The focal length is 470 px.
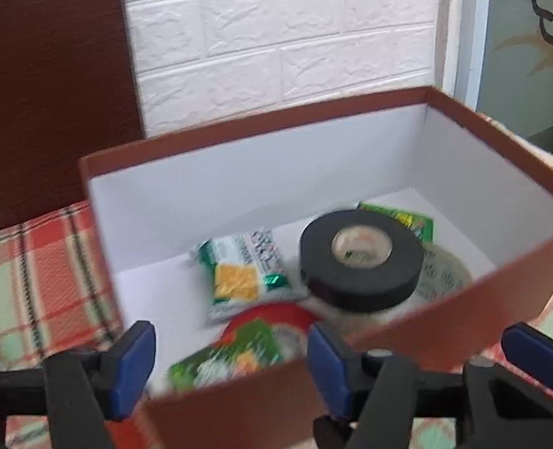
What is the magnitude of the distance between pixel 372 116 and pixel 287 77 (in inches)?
8.43

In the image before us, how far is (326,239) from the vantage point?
285 mm

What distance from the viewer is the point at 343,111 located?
0.343 m

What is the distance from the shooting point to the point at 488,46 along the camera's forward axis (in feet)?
2.308

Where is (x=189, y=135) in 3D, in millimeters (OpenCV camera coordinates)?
(-56, -58, 300)

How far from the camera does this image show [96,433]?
0.067 metres

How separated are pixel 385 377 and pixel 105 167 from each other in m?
0.238

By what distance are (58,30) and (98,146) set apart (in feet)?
0.394

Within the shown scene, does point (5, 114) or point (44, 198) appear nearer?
point (5, 114)

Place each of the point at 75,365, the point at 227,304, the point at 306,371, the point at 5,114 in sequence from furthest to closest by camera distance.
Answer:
the point at 5,114 > the point at 227,304 > the point at 306,371 > the point at 75,365

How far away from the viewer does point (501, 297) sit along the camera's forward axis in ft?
0.746

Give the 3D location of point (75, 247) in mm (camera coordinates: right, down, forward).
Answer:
(-167, 19, 365)

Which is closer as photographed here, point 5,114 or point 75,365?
point 75,365

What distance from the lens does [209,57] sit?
472 mm

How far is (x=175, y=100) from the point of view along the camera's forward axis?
474 millimetres

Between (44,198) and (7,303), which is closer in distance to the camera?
(7,303)

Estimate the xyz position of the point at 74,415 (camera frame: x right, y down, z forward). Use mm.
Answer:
(-35, 34, 71)

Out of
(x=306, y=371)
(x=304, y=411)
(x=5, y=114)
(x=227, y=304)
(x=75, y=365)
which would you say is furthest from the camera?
(x=5, y=114)

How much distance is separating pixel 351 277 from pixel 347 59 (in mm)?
405

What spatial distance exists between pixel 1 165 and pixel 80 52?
0.416 feet

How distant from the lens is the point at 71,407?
0.243 ft

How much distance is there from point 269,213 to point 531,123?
0.839 m

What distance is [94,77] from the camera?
0.389 metres
